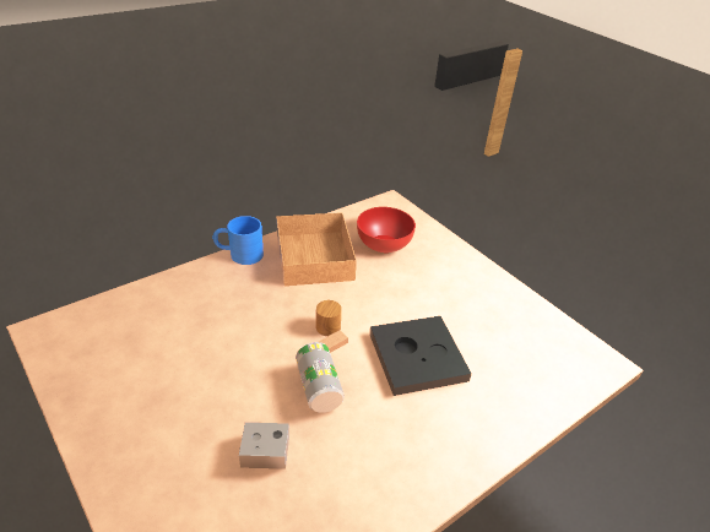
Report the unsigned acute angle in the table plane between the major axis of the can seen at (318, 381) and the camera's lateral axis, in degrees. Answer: 74
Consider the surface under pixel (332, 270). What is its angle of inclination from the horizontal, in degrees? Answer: 90
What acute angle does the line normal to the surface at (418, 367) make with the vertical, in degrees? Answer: 2
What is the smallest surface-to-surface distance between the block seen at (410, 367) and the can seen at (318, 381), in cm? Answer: 9.9
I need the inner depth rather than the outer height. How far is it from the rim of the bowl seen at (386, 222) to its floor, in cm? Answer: 6.2
